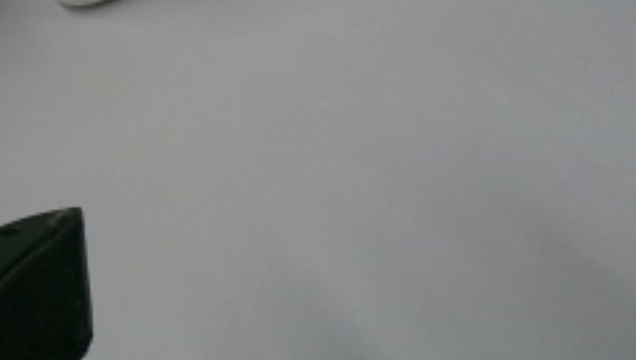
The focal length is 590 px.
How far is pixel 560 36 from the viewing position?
0.866 feet

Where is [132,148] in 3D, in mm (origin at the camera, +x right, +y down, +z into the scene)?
(-83, -14, 266)

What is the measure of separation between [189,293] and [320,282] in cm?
4.7

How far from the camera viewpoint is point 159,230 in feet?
0.761

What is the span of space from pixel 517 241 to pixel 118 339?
0.461ft

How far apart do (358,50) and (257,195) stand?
9.4 cm

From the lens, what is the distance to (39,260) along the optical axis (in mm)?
75

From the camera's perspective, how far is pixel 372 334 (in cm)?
18.8

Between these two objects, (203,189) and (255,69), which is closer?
(203,189)

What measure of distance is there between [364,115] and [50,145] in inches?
5.83

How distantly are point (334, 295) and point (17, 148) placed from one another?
17.8 cm

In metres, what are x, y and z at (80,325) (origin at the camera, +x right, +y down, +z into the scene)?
(-0.034, 0.021, 0.084)

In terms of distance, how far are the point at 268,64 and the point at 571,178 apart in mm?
149

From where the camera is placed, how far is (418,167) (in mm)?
229

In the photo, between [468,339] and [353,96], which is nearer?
[468,339]

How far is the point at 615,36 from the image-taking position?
0.257 metres

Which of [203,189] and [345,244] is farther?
[203,189]

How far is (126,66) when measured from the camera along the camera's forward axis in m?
0.308

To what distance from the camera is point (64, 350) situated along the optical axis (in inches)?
3.12

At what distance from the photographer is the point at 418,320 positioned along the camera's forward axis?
18.7 centimetres

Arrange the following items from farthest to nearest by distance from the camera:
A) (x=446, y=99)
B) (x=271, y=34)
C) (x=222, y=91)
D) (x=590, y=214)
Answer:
(x=271, y=34) → (x=222, y=91) → (x=446, y=99) → (x=590, y=214)

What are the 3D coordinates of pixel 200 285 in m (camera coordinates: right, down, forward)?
(-0.042, 0.038, 0.212)

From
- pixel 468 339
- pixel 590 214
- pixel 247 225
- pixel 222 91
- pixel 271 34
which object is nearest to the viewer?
pixel 468 339
